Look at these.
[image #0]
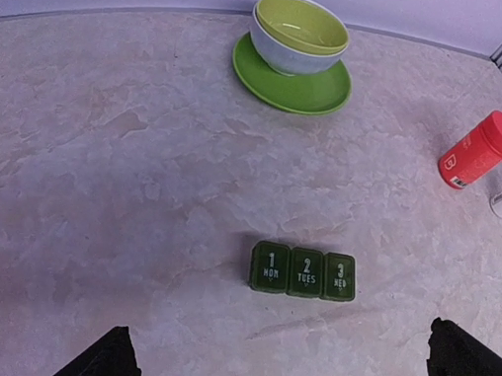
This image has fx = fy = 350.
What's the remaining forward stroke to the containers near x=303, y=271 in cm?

Approximately 14.8 centimetres.

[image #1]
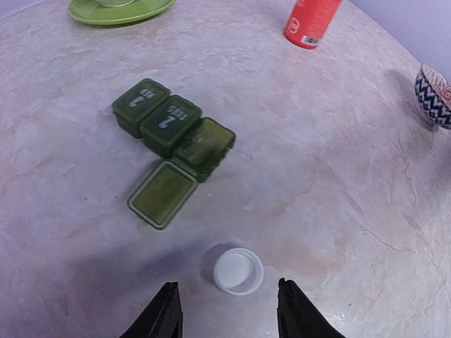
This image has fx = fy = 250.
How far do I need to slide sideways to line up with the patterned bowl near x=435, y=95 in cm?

28.0 centimetres right.

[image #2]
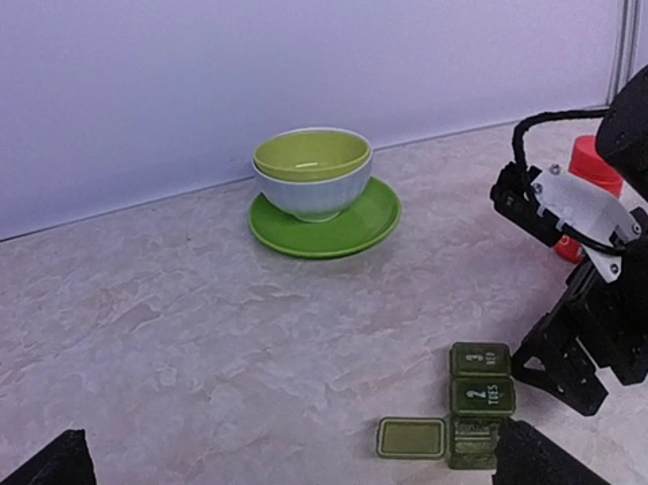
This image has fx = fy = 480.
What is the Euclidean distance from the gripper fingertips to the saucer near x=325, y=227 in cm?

Approximately 37.2 centimetres.

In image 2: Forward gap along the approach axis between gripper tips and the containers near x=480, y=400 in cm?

Approximately 12.2 centimetres.

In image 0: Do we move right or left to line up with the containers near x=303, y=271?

Right.

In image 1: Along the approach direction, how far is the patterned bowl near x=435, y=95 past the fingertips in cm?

Approximately 19.5 centimetres.

